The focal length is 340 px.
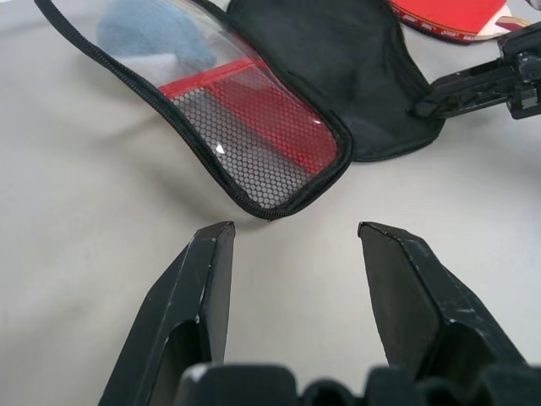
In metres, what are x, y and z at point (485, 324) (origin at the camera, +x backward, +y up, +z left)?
(-0.061, -0.022, -0.040)

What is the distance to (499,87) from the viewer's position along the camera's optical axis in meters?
0.25

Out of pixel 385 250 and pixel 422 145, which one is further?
pixel 422 145

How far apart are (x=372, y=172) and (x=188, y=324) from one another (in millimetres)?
223

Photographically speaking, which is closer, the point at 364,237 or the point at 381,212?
the point at 364,237

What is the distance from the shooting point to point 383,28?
36.5 cm

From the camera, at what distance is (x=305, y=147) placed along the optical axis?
0.24m

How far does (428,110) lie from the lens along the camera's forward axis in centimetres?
28.4

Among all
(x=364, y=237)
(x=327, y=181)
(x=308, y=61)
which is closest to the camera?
(x=364, y=237)

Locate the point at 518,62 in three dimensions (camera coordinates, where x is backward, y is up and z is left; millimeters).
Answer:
(-237, 102, -178)

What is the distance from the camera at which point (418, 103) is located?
0.944ft

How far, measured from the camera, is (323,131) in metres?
0.26

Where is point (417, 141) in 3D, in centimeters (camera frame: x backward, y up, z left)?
(-27.6, 5.2, -12.2)

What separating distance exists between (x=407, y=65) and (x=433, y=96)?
70 millimetres

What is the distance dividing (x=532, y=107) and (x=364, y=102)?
12.5cm

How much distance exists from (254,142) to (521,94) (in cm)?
20.4

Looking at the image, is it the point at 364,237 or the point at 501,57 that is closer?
the point at 364,237

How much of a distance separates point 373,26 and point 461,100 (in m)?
0.15

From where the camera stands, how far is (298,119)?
0.833 ft

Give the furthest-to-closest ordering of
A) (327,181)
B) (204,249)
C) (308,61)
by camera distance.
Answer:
(308,61)
(327,181)
(204,249)

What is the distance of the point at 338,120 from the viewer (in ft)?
0.87

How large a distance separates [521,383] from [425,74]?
1.160 ft

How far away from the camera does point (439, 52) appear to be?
14.50 inches
